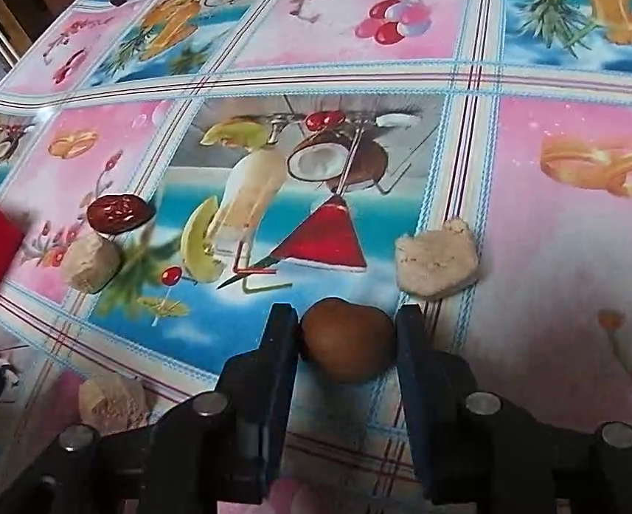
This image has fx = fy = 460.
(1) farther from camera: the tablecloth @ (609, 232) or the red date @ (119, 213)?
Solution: I think the red date.
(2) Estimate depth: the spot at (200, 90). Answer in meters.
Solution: Close to 0.228 m.
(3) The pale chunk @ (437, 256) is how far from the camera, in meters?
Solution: 0.125 m from the camera.
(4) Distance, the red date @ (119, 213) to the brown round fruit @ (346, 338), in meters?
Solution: About 0.122 m, straight-line.
